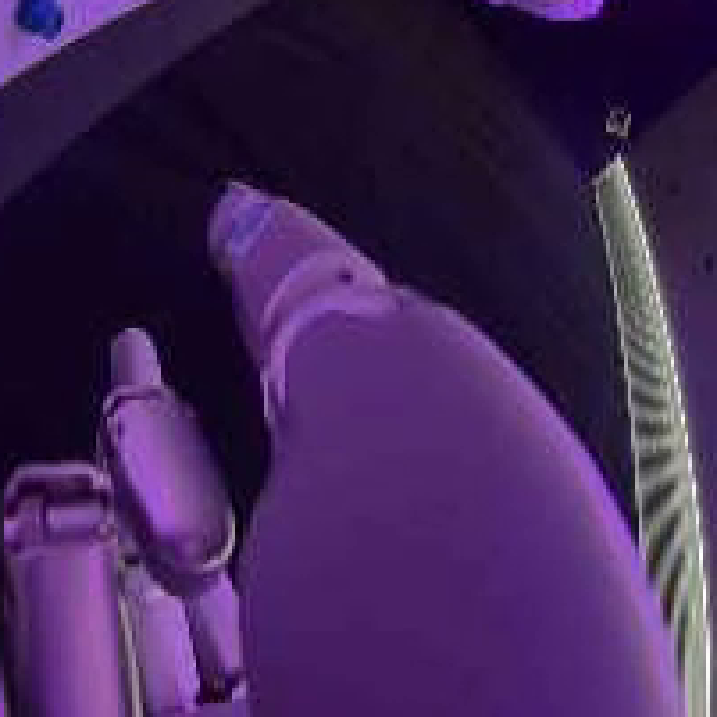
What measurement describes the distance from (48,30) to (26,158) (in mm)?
135

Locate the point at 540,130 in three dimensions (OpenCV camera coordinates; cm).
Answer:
(97.5, -96.4, 240.9)

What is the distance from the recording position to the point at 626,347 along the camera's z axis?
1937mm

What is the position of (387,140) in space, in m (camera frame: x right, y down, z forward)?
(0.094, -0.514, 1.393)

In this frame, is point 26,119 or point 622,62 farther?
point 622,62

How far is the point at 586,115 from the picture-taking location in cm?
258.8

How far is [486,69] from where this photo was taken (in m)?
2.256

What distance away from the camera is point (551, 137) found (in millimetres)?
2489

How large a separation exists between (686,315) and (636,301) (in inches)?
11.18

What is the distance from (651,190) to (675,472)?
1.353 meters

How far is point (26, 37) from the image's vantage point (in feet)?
0.691

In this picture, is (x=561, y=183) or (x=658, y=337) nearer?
(x=658, y=337)

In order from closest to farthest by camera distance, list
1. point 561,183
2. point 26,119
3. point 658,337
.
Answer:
point 26,119, point 658,337, point 561,183

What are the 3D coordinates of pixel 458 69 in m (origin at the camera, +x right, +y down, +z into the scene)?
(0.460, -1.012, 2.001)

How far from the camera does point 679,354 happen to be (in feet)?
5.559

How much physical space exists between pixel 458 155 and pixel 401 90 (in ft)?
0.860

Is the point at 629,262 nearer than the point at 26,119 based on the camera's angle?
No

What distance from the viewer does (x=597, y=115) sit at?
2.575m

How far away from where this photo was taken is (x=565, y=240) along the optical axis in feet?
6.580

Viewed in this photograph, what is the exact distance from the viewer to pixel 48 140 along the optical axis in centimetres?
31.6

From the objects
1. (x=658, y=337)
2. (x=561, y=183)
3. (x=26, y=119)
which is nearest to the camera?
(x=26, y=119)

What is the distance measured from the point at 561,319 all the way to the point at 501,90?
1.092 metres

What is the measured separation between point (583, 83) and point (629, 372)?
1.435 meters
